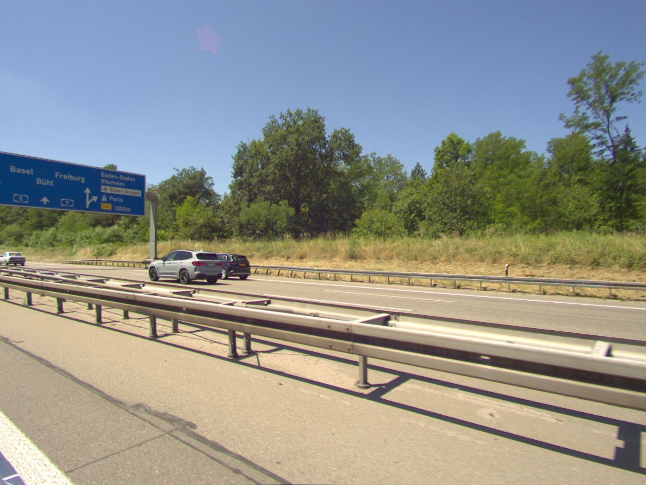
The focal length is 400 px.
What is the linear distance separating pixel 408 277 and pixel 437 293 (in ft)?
14.7

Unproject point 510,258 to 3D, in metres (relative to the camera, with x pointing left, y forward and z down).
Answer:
(-10.48, 23.28, 0.84)

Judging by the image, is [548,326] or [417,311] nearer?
[548,326]

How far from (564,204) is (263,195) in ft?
96.3

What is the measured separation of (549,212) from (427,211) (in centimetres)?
962

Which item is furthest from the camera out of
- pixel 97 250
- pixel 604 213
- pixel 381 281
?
pixel 97 250

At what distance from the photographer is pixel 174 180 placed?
254 ft

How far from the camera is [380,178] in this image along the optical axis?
191ft

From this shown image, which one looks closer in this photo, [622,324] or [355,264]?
[622,324]

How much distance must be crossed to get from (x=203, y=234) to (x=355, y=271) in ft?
120

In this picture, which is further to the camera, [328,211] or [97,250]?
[97,250]

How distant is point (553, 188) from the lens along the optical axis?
1370 inches

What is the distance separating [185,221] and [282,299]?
164 ft

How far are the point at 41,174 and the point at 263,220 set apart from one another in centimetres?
2067

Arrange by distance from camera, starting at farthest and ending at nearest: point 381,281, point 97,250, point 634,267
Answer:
point 97,250 → point 381,281 → point 634,267

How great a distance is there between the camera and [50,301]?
10.9m

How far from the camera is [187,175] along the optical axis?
7834 cm

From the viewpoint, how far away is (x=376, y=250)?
29.0 m

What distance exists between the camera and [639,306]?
1521cm

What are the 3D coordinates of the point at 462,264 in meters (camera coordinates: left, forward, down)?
(-8.27, 24.54, 1.30)

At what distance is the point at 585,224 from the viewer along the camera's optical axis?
35.6m

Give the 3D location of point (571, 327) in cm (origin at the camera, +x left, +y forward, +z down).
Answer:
(-534, 903, 179)

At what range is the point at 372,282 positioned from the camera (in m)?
25.4
